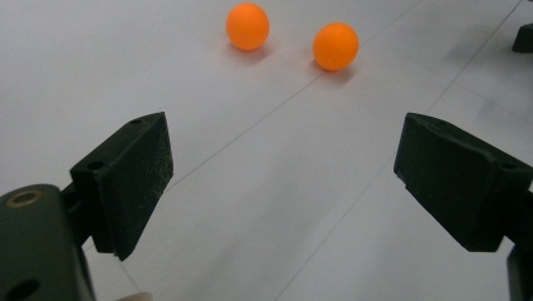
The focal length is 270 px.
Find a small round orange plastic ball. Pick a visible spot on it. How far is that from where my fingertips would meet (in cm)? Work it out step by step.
Where the fingertips would meet: pixel (278, 138), depth ~ 10.8 cm
Small round orange plastic ball: pixel (336, 44), depth ~ 22.7 cm
Ahead = object depth - fingertip depth = 22.7 - 10.8 = 11.9 cm
Right of the fingertips ~ 5.4 cm
Down from the fingertips ~ -8.4 cm
Distance = sqrt(ahead**2 + right**2 + down**2) = sqrt(11.9**2 + 5.4**2 + (-8.4)**2) = 15.5 cm
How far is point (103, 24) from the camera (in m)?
0.264
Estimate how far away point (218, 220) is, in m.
0.165
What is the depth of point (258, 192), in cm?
17.8
